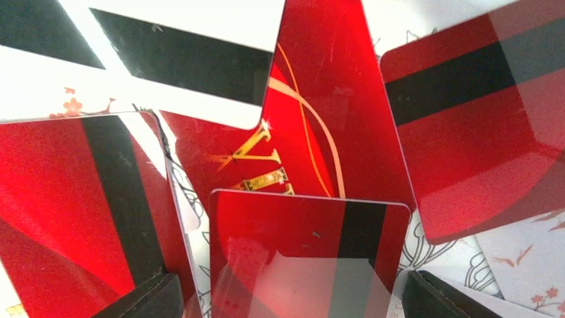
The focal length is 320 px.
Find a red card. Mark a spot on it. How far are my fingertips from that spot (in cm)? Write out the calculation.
Where the fingertips would meet: pixel (295, 289), depth: about 9.5 cm
Red card: pixel (304, 269), depth: about 9.4 cm
Forward = object depth - fingertip depth = 9.4 - 9.5 = -0.1 cm
Right of the fingertips: about 0.3 cm
Down from the fingertips: about -0.6 cm
Distance = sqrt(forward^2 + right^2 + down^2) = sqrt((-0.1)^2 + 0.3^2 + (-0.6)^2) = 0.7 cm
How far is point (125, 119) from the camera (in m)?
0.079
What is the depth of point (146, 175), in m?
0.084
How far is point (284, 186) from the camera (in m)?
0.085
